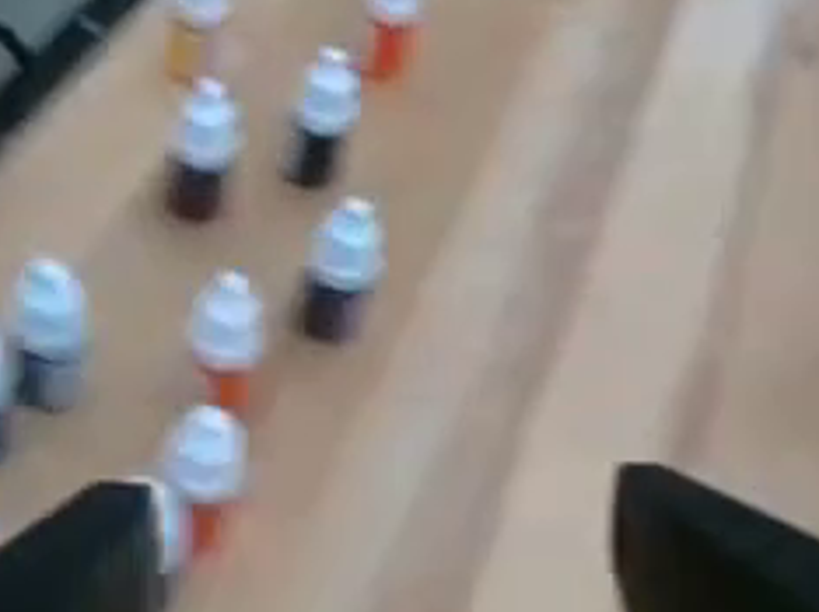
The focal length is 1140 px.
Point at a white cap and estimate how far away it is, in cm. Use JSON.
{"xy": [225, 309], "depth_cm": 28.3}
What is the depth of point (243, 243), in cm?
35.4
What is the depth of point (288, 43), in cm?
42.0
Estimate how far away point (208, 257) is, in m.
0.349
